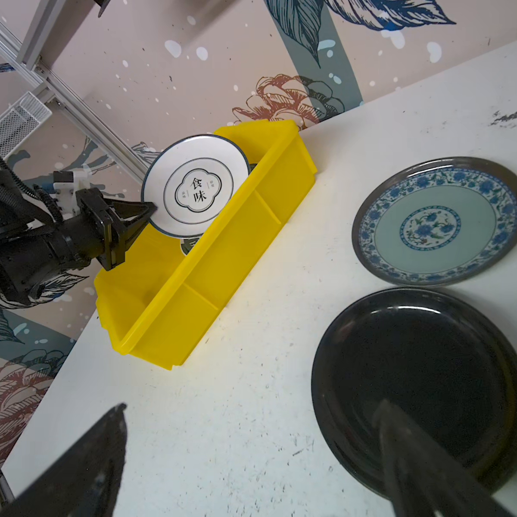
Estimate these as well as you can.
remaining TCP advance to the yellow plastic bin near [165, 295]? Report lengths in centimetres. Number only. 23.3
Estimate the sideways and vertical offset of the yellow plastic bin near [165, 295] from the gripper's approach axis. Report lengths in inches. left 4.3 / down 4.4
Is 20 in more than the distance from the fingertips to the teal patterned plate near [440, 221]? Yes
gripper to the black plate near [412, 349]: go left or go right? right
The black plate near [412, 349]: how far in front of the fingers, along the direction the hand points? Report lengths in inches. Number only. 4.9
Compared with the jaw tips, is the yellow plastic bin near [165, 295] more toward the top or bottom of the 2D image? Top
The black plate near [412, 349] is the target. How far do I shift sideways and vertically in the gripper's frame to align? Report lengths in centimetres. right 13.3 / down 8.8
